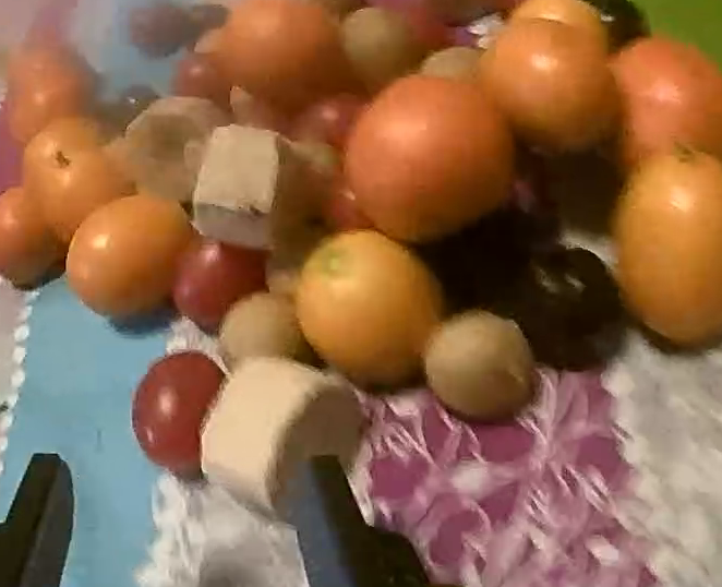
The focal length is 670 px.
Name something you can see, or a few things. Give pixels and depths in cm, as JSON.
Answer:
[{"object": "pale chunk", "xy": [271, 427], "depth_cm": 13.8}, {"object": "red fruit", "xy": [178, 405], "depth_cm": 15.9}]

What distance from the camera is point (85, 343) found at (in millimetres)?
204

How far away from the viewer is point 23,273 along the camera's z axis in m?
0.224

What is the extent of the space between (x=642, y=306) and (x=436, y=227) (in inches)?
2.00

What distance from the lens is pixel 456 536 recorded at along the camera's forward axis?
5.52 inches

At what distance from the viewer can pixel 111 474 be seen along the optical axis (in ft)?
0.569

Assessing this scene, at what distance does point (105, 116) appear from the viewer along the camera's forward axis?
272 mm

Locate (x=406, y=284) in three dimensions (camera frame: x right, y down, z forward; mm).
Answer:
(10, -2, 152)

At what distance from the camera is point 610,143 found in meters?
0.158

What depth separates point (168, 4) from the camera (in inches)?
11.91

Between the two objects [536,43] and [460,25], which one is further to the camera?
[460,25]

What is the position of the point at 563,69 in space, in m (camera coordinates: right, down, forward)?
(0.049, -0.050, 0.143)

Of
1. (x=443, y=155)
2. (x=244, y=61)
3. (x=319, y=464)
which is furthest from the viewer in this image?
(x=244, y=61)

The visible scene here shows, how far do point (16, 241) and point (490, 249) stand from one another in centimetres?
16.3

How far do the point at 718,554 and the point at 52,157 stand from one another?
24.9 cm

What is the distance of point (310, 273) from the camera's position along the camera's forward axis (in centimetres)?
15.7

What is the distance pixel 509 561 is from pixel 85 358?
0.143 metres

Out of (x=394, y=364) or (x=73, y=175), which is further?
(x=73, y=175)
